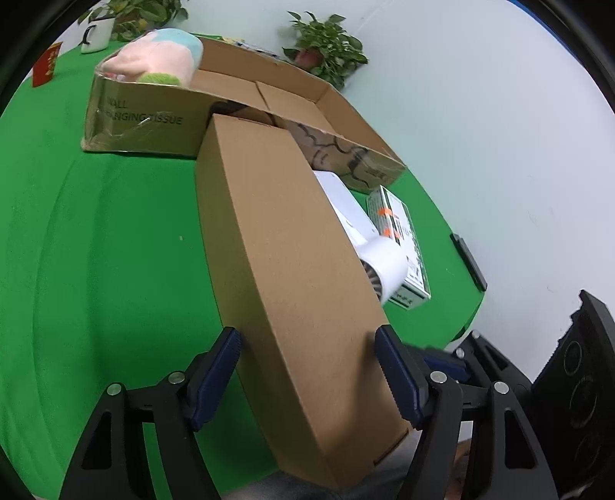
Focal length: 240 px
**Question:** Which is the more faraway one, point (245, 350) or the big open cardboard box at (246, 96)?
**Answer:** big open cardboard box at (246, 96)

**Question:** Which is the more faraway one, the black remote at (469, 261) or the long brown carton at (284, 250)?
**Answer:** black remote

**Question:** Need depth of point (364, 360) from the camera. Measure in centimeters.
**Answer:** 11.6

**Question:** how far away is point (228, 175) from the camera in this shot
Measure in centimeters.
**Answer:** 14.2

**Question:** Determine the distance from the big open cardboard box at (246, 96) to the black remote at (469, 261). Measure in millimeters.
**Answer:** 696

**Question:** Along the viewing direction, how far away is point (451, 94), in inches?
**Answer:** 22.2

